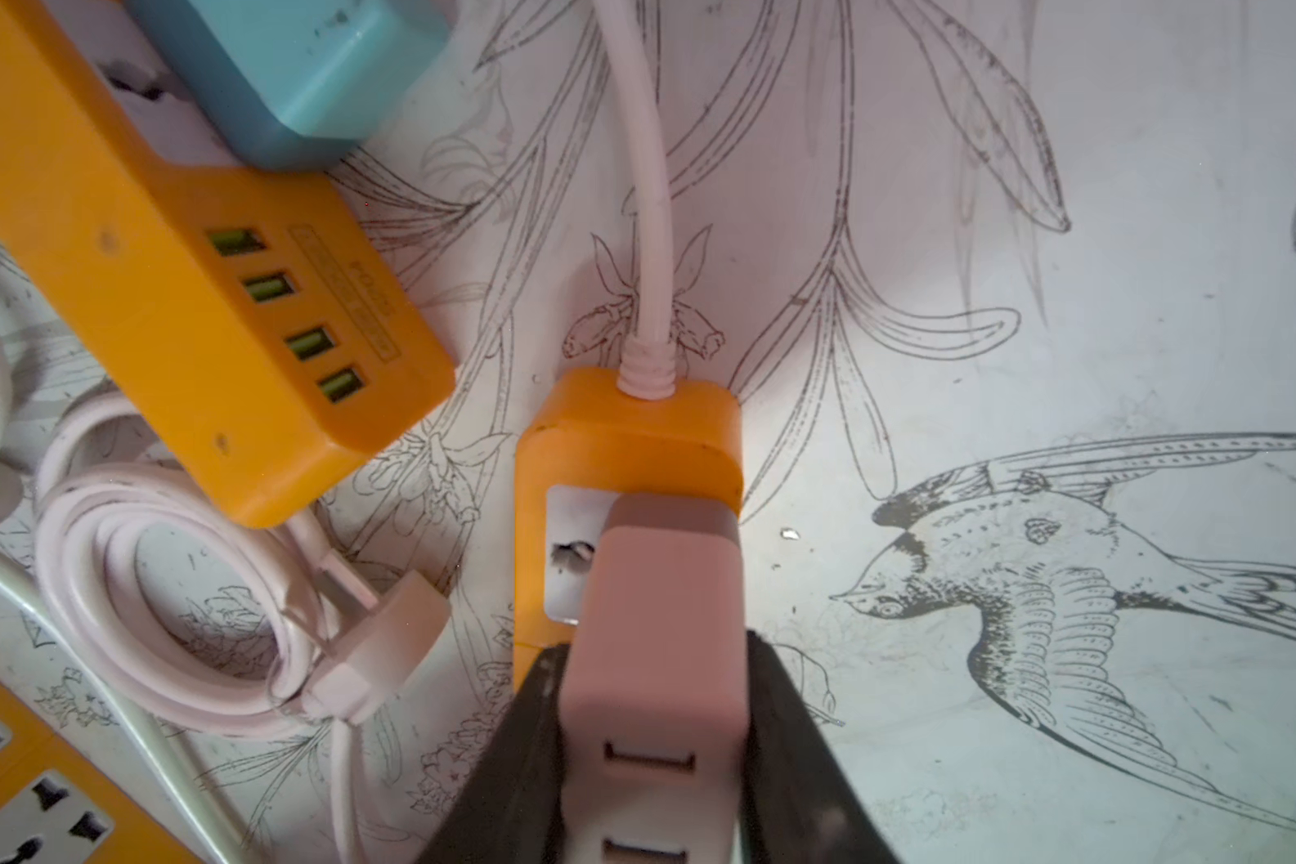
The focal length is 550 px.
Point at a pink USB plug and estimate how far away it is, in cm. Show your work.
Position in the image: (652, 705)
Endpoints: (563, 678), (747, 678)
Apparent size = 747 − 563 = 184 px
True size ≈ 2.5 cm
Distance = focal length × true size / apparent size = 550 × 2.5 / 184 = 7.5 cm
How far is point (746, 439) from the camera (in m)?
0.14
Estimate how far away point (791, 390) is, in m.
0.14
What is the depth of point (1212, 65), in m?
0.11
